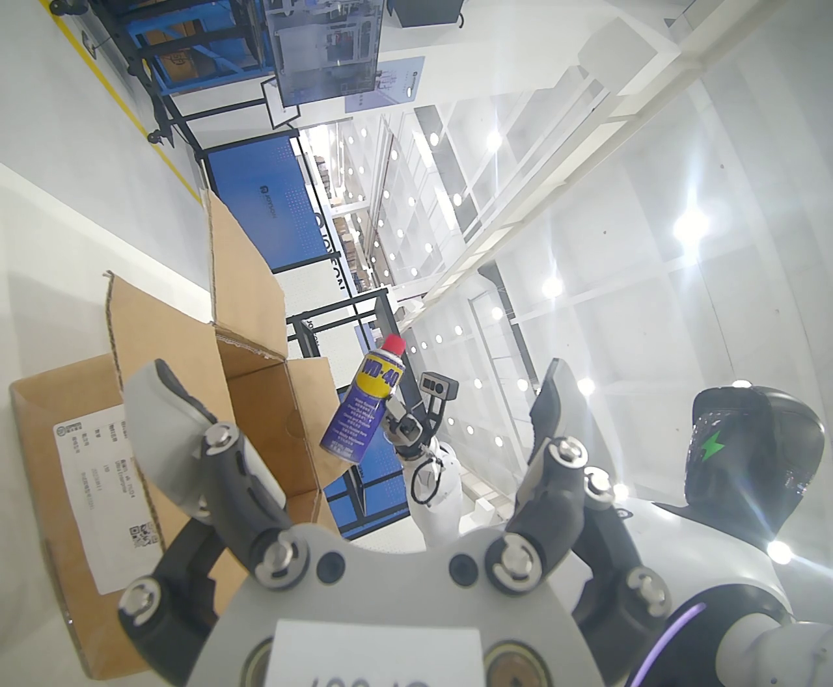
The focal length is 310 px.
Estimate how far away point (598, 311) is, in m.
4.89
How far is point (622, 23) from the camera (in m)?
2.70
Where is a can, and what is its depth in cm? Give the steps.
Pixel: (362, 406)
Edge pixels: (338, 457), (397, 335)
Apparent span = √((397 − 338)² + (457 − 335)²) = 136 px
True span ≈ 19.7 cm
Distance from the camera = focal length × true span ÷ apparent span = 310 × 19.7 ÷ 136 = 44.9 cm
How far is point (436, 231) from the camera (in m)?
6.19
